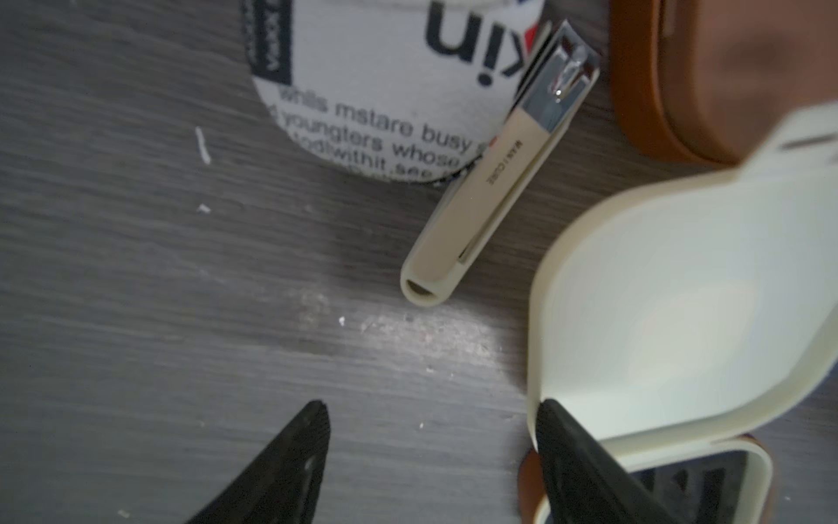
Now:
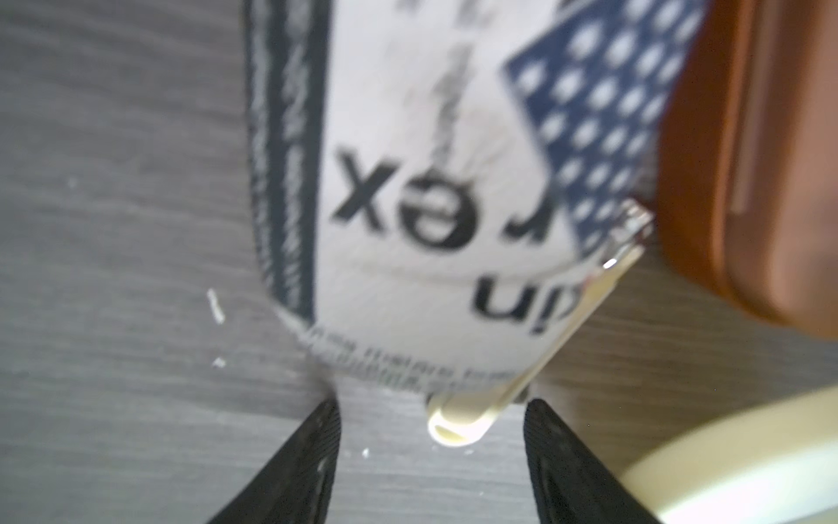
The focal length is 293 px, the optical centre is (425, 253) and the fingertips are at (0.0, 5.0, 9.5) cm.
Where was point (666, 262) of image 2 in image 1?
[622, 131]
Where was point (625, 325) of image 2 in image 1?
[582, 196]
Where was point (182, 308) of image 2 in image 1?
[170, 145]
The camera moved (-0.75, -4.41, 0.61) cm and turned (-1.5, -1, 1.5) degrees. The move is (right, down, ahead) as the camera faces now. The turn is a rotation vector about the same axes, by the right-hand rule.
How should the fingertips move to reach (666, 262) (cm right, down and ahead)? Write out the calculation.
Same point in image 1: (622, 131)
Lens distortion: small
Without the rotation = (622, 131) rotated by (1.5, 1, -1.5) degrees = (628, 115)
Shift in y = 115 − 262 = -147 px
Pixels from centre = 115 − 253 = -138 px
Depth = (focal length × move down − pixels from centre × move ahead) ÷ shift = (293 × (-4.41) − (-138) × 0.61) ÷ (-147) = (-1292.13 − (-84.18)) ÷ (-147) = -1207.95 ÷ (-147) = 8.2 cm
Right of the camera = (x − centre x) × depth ÷ focal length = (666 − 425) × 8.2 ÷ 293 = 6.7 cm
Down from the camera = (y − centre y) × depth ÷ focal length = (262 − 253) × 8.2 ÷ 293 = 0.3 cm
Offset = (right, down, depth) − fingertips = (6.7, 0.3, 8.2) − (0.0, 5.0, 9.5) = (6.7, -4.7, -1.3) cm
Between the fingers? no
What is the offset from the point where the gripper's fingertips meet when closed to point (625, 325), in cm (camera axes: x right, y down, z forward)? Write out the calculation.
Same point in image 1: (582, 196)
Lens distortion: small
Without the rotation = (582, 196) rotated by (1.5, 1, -1.5) degrees = (588, 183)
Shift in y = 183 − 325 = -142 px
Pixels from centre = 183 − 253 = -70 px
Depth = (focal length × move down − pixels from centre × move ahead) ÷ shift = (293 × (-4.41) − (-70) × 0.61) ÷ (-142) = (-1292.13 − (-42.7)) ÷ (-142) = -1249.43 ÷ (-142) = 8.8 cm
Right of the camera = (x − centre x) × depth ÷ focal length = (625 − 425) × 8.8 ÷ 293 = 6.0 cm
Down from the camera = (y − centre y) × depth ÷ focal length = (325 − 253) × 8.8 ÷ 293 = 2.2 cm
Offset = (right, down, depth) − fingertips = (6.0, 2.2, 8.8) − (0.0, 5.0, 9.5) = (6.0, -2.8, -0.7) cm
Between the fingers? no
